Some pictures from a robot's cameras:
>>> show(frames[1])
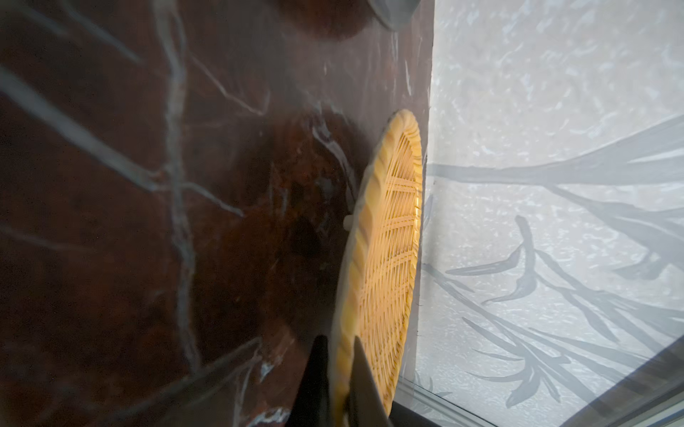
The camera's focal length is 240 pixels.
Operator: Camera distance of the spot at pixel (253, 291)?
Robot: 3 inches
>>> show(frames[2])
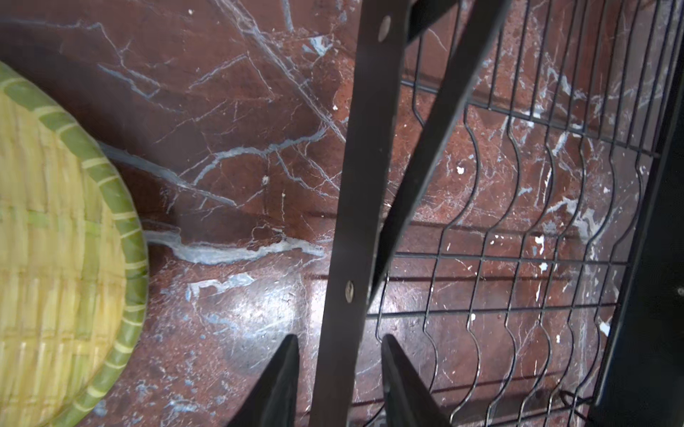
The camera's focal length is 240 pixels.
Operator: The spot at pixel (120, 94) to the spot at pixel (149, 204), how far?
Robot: 2 inches
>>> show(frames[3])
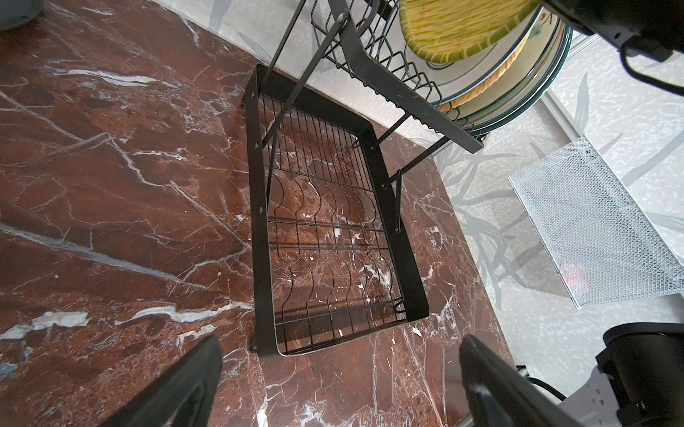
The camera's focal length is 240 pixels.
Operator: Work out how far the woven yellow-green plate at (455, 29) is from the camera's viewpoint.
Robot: 10 inches
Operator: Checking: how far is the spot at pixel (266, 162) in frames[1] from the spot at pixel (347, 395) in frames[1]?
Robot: 3 inches
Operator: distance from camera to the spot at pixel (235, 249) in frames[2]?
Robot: 6 inches
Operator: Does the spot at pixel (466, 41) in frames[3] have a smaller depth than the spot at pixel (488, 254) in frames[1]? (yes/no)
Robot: Yes
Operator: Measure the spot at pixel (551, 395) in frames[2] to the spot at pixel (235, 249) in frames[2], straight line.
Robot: 13 inches
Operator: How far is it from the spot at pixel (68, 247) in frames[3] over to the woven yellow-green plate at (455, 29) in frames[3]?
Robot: 17 inches
